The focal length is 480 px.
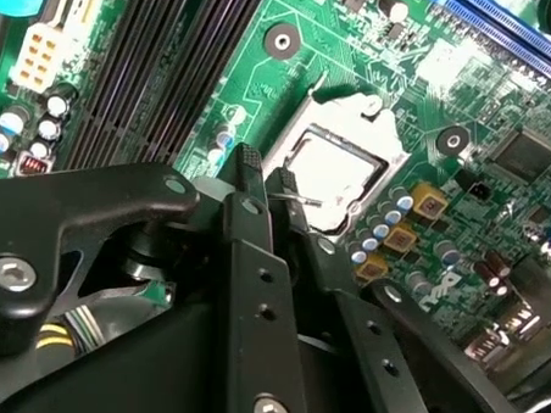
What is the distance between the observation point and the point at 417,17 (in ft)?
0.529

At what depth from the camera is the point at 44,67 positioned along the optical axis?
148mm

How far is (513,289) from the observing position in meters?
0.228

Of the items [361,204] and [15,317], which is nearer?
[15,317]

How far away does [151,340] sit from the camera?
7.3 centimetres

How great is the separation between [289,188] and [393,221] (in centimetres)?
6.0

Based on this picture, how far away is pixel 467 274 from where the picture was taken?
0.731 ft

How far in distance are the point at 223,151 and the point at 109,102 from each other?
44 mm

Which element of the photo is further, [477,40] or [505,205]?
[505,205]

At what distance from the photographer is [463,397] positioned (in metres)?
0.100

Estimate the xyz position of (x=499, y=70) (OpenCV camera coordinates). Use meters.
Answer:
(0.077, -0.047, 0.174)

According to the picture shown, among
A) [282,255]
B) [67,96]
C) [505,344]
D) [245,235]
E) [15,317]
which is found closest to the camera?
[15,317]

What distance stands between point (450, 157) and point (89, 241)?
0.480 ft

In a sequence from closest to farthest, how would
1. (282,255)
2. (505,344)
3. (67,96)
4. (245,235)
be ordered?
(245,235) < (282,255) < (67,96) < (505,344)

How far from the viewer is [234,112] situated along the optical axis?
0.563 feet

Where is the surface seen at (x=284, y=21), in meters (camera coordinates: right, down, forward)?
(0.003, -0.060, 0.157)

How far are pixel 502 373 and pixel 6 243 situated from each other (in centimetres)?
24.0

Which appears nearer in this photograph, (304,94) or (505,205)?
(304,94)

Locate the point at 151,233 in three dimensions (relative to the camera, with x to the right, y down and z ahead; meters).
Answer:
(-0.028, 0.006, 0.106)

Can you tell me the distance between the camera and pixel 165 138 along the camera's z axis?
0.169 m

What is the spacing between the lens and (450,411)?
102mm

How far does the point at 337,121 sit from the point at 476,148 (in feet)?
0.186

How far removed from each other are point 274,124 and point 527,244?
0.125 metres
